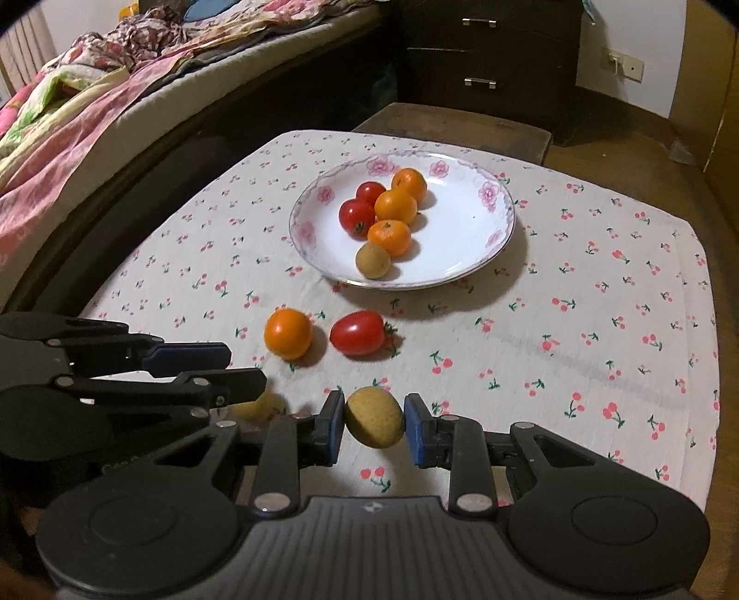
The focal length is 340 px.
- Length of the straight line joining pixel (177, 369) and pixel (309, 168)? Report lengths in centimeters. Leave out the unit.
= 31.0
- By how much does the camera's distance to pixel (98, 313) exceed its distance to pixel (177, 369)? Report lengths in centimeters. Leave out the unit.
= 12.5
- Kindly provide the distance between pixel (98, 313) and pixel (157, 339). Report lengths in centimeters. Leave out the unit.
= 22.8
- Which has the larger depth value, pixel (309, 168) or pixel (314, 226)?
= pixel (309, 168)
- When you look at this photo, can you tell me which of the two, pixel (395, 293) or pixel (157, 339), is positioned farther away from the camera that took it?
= pixel (395, 293)
